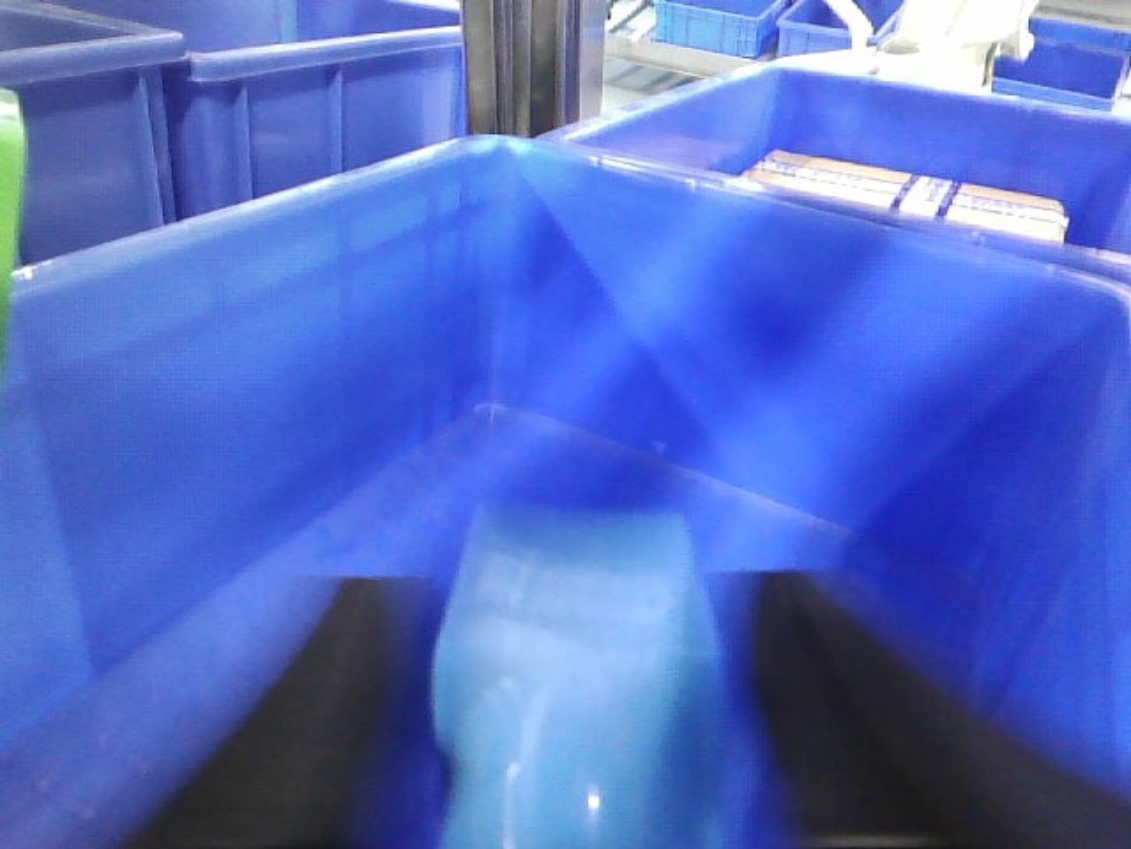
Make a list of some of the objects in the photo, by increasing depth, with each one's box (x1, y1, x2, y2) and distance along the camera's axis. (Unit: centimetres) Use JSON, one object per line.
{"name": "blue plastic bin", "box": [0, 140, 1131, 849], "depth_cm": 32.4}
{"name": "blue plastic bin", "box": [0, 2, 184, 262], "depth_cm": 48.7}
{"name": "blue plastic bin", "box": [72, 0, 467, 218], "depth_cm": 58.3}
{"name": "blue plastic bin", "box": [548, 64, 1131, 279], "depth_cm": 68.5}
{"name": "metal post", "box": [461, 0, 604, 136], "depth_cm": 69.7}
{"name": "cardboard box", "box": [744, 150, 1069, 242], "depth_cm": 70.5}

